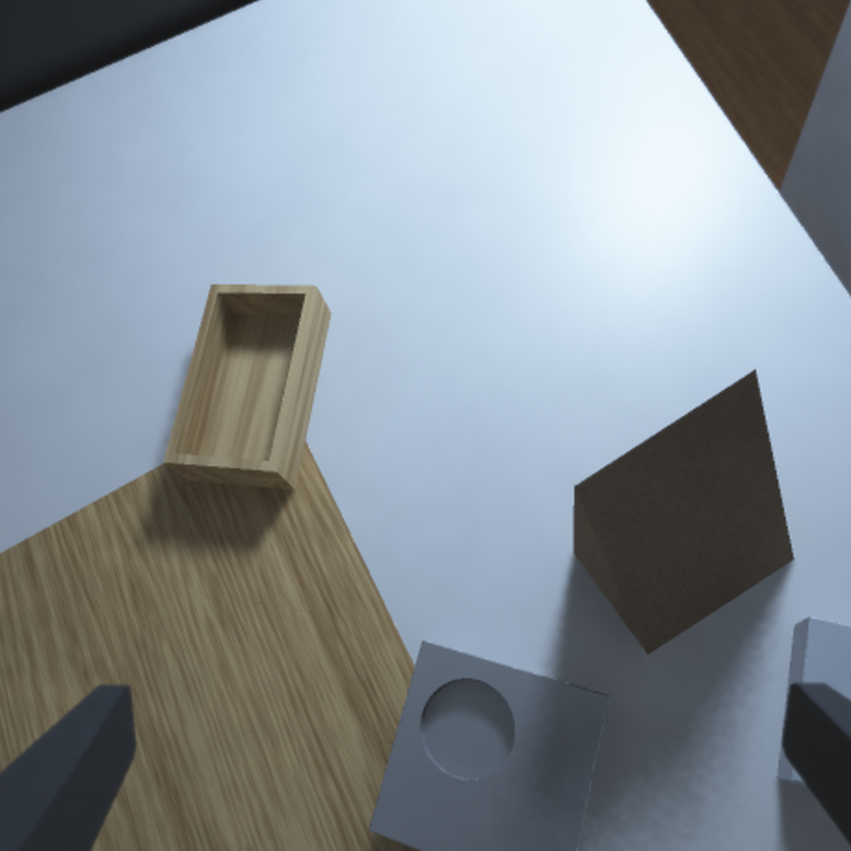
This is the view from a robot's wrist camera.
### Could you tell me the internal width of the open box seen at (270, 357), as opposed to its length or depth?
50 mm.

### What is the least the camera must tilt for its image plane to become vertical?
65 degrees.

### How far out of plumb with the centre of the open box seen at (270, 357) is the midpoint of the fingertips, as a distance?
212 mm.

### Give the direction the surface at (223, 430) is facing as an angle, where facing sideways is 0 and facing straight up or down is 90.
90 degrees.

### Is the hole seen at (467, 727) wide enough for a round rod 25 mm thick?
Yep.

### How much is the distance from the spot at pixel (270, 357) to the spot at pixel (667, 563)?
224 mm.

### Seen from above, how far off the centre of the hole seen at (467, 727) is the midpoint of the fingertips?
22 mm.

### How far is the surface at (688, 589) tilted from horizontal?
61 degrees.

